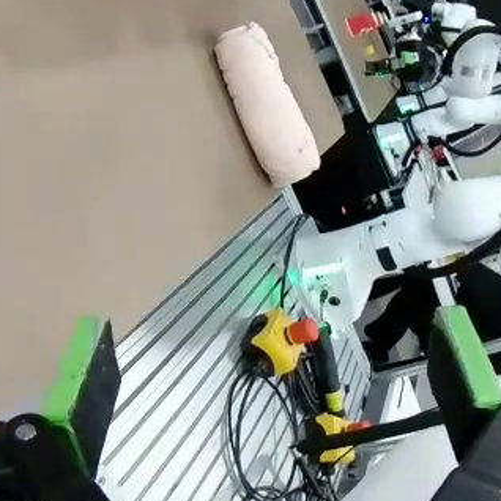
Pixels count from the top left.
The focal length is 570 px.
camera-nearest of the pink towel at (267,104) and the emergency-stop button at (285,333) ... The pink towel
